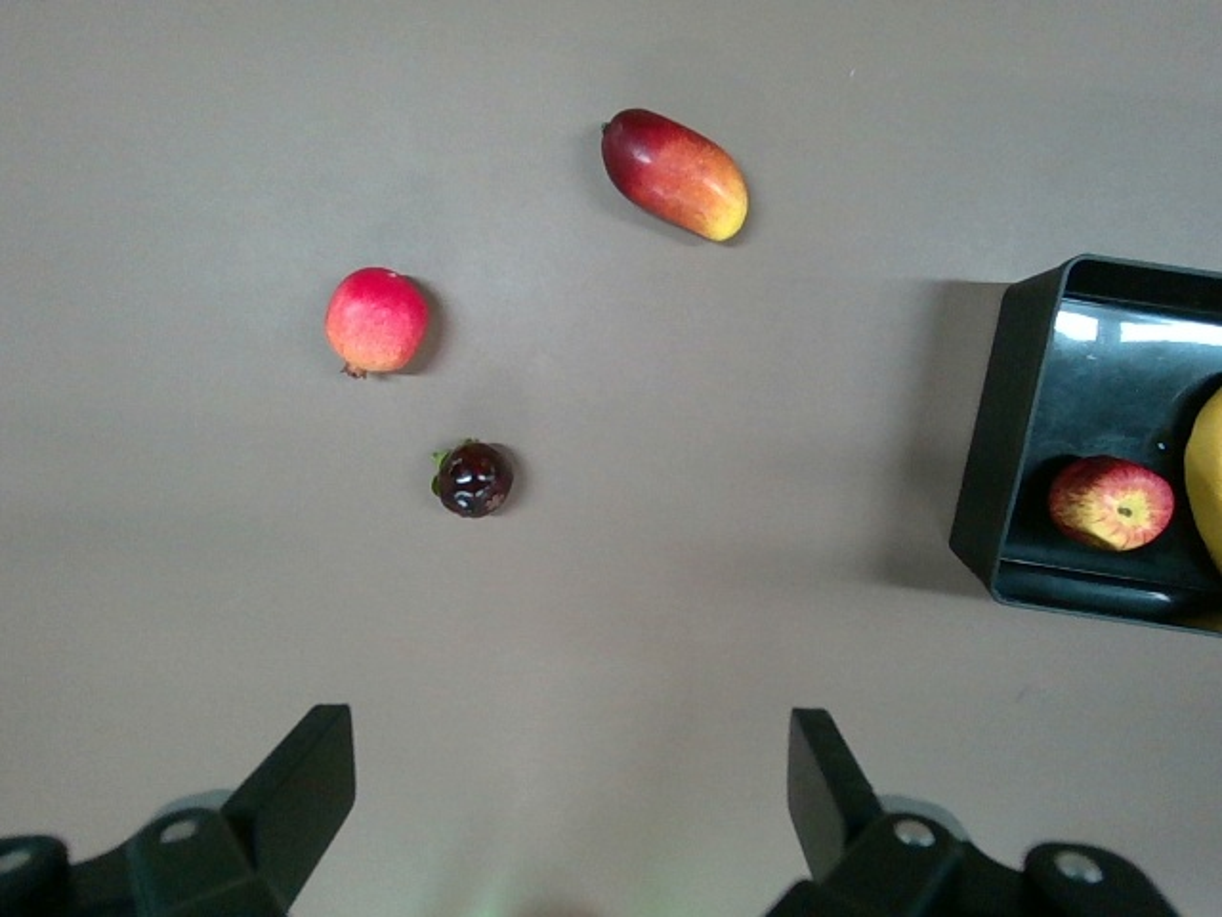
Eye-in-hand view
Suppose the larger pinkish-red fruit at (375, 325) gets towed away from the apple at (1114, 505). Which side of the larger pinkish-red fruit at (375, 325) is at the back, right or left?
Right

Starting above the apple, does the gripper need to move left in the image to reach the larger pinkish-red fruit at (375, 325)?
Yes

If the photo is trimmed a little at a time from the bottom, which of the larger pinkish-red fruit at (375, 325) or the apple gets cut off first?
The apple

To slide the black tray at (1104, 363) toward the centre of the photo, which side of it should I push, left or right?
Right

